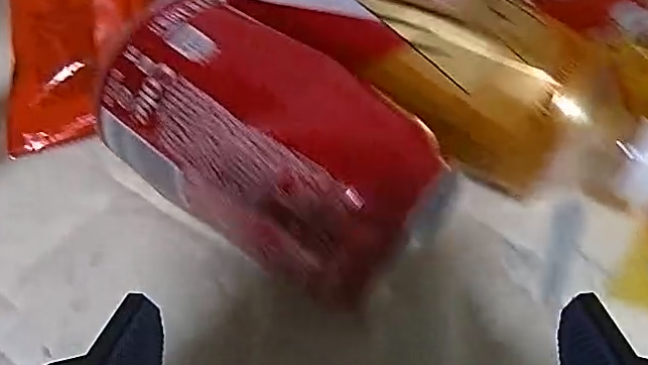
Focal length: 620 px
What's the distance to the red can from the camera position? 16.5 cm
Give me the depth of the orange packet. 22.5 cm
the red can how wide 6.1 cm
